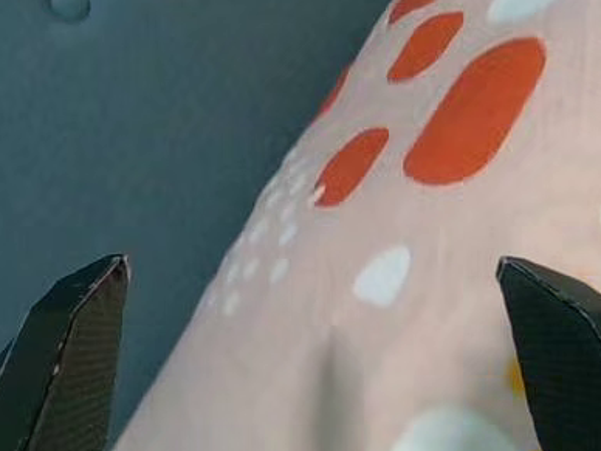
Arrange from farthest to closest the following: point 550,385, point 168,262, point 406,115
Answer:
point 168,262, point 406,115, point 550,385

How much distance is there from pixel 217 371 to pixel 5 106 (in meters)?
0.193

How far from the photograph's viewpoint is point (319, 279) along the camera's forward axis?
0.265 metres

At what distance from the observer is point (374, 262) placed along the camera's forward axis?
24.4cm

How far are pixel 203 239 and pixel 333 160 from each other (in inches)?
5.08

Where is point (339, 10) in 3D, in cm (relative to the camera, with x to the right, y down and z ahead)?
(3.0, -16.4, 47.3)

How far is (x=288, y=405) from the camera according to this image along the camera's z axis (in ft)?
0.795

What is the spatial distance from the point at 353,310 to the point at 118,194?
20.9 cm

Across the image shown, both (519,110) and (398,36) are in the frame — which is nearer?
(519,110)

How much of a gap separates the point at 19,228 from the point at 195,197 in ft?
0.375

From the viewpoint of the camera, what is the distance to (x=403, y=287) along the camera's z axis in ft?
0.738

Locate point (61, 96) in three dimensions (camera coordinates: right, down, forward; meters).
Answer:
(-0.143, -0.077, 0.365)

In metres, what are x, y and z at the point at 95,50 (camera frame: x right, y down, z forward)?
(-0.126, -0.107, 0.373)

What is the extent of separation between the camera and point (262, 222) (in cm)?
38.8

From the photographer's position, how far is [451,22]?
32.6cm

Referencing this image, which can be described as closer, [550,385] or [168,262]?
[550,385]

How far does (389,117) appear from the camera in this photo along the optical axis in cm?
30.9

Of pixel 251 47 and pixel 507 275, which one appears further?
pixel 251 47

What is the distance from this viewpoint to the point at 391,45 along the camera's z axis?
1.269 feet

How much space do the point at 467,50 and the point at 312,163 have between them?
4.50 inches

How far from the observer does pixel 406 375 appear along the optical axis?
0.206 meters

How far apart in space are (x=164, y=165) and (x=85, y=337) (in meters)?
0.329

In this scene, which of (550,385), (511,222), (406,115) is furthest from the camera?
(406,115)
